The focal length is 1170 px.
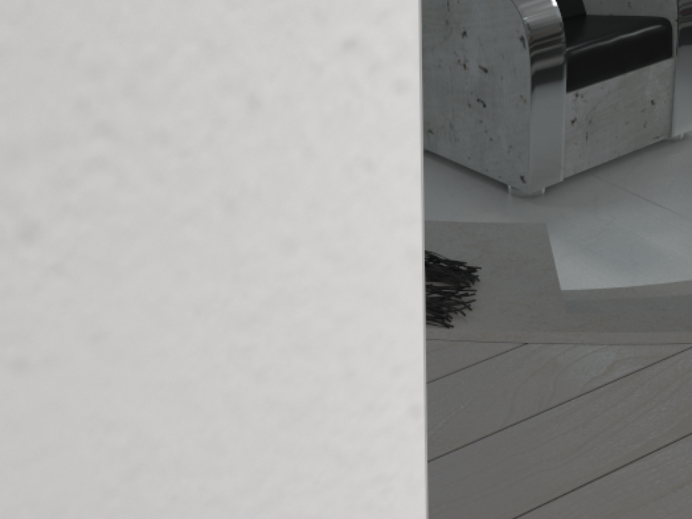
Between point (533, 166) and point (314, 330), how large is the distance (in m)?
3.30

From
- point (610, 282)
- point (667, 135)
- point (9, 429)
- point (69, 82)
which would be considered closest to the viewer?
point (69, 82)

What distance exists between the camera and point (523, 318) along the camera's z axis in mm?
2005

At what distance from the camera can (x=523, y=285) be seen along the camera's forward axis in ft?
6.91

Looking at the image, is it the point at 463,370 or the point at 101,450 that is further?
the point at 463,370

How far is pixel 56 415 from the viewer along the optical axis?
0.94 feet

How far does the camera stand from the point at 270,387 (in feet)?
1.05

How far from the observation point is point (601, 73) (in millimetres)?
3627

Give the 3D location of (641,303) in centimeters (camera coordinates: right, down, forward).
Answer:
(59, 9, 238)

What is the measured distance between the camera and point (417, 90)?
0.31 metres

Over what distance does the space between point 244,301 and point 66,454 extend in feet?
0.19

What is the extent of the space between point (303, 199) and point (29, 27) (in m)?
0.09

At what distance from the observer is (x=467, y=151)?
3.75 meters

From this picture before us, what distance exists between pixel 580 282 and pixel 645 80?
0.92m

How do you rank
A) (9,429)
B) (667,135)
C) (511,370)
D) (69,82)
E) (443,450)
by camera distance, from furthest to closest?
1. (667,135)
2. (511,370)
3. (443,450)
4. (9,429)
5. (69,82)

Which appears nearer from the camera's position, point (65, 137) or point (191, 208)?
point (65, 137)

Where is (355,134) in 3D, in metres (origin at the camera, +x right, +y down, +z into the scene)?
(0.00, -0.03, 0.30)

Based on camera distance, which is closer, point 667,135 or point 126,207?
point 126,207

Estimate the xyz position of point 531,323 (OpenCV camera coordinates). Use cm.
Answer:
(31, 11, 199)

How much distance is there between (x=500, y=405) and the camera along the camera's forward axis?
4.88ft

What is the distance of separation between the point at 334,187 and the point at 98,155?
0.22 feet

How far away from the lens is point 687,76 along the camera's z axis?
387 cm

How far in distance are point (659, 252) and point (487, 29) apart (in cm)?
82
